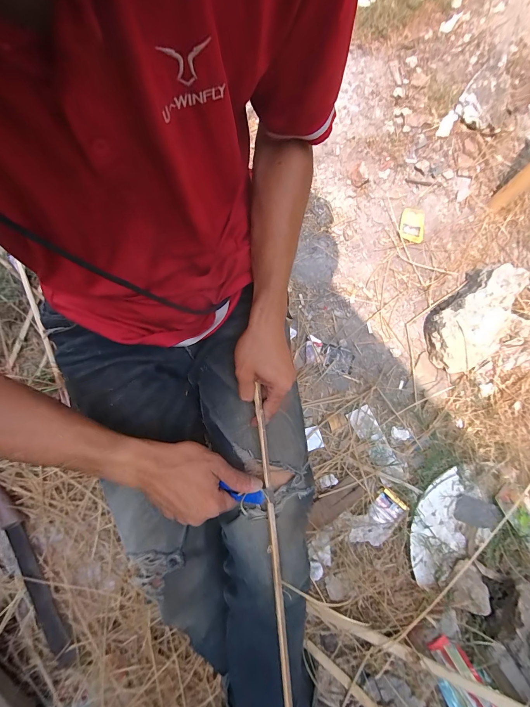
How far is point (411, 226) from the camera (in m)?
0.896
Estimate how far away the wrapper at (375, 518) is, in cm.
72.1
